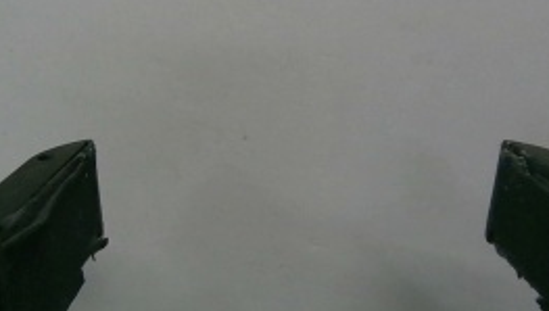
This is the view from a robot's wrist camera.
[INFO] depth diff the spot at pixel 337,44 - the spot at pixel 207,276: 4.1cm
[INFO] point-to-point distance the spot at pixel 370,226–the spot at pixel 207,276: 4.5cm
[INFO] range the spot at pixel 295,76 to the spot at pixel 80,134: 6.9cm
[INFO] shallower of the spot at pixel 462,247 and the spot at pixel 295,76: the spot at pixel 462,247
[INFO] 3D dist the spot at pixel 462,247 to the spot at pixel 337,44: 7.6cm
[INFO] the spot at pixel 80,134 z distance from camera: 13.1cm
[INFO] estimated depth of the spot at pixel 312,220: 12.4cm
